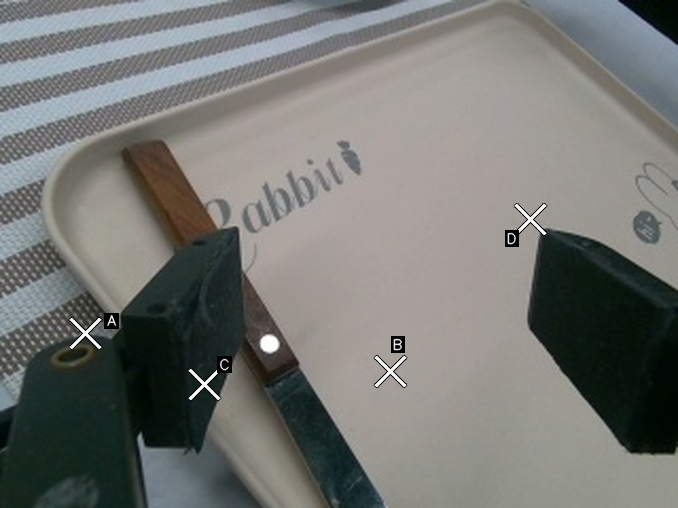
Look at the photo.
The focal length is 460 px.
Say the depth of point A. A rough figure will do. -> Around 14 cm.
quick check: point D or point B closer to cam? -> Point B is the nearer one.
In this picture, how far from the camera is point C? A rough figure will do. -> Its depth is about 8 cm.
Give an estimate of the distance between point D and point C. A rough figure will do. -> Around 20 cm, point to point.
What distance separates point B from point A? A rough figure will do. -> approx 10 cm
